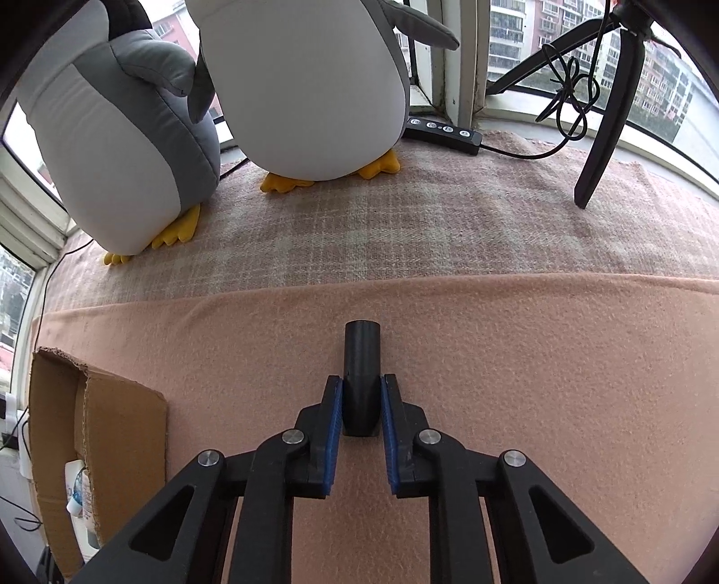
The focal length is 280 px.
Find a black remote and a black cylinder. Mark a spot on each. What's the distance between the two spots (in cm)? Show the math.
Black remote: pixel (418, 128), depth ≈ 18.3 cm
Black cylinder: pixel (360, 392), depth ≈ 11.2 cm
Difference across the image ≈ 18.6 cm
Depth difference = 18.3 − 11.2 = 7.1 cm
Distance = √(difference across the image² + depth difference²) = √(18.6² + 7.1²) = 19.9 cm
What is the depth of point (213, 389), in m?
0.139
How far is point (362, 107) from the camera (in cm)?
12.7
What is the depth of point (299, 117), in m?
0.128
